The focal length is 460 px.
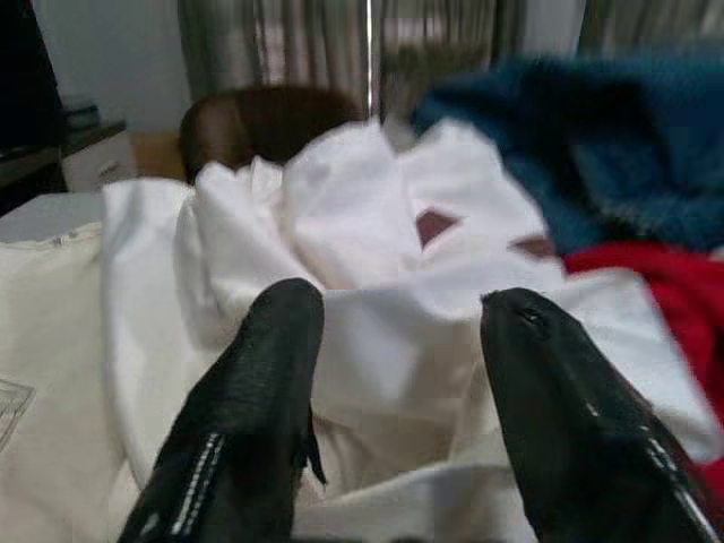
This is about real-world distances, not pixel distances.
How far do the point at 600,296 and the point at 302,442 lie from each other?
9.8 cm

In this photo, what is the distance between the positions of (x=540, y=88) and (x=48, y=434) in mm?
349

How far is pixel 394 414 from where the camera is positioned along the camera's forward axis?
11.1 centimetres

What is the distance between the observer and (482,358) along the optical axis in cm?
10.9

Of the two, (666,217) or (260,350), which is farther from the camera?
(666,217)

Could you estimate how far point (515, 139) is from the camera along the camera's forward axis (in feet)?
1.051

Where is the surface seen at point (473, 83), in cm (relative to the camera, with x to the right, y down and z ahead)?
(7.8, -13.8, 33.2)

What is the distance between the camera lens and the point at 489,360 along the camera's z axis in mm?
99

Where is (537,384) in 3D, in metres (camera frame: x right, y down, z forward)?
(0.028, 0.018, 0.073)

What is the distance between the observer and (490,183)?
0.836 feet

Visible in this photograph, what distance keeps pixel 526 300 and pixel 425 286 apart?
0.028 meters

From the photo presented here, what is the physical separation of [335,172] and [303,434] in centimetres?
18.3

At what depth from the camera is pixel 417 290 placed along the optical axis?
0.111 m

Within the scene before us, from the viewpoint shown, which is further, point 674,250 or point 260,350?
point 674,250

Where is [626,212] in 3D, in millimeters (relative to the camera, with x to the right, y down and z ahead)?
(139, -32, 242)

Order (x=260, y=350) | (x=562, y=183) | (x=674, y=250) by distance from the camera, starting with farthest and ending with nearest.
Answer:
(x=562, y=183)
(x=674, y=250)
(x=260, y=350)

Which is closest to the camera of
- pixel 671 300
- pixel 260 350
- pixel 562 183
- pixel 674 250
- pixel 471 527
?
pixel 260 350

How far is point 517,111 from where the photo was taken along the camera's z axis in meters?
0.318

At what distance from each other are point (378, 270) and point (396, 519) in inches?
4.09

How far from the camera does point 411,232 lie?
0.727 feet

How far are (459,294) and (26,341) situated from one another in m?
0.322

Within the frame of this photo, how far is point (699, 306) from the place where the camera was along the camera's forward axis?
0.535 feet

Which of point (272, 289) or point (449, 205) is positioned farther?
point (449, 205)
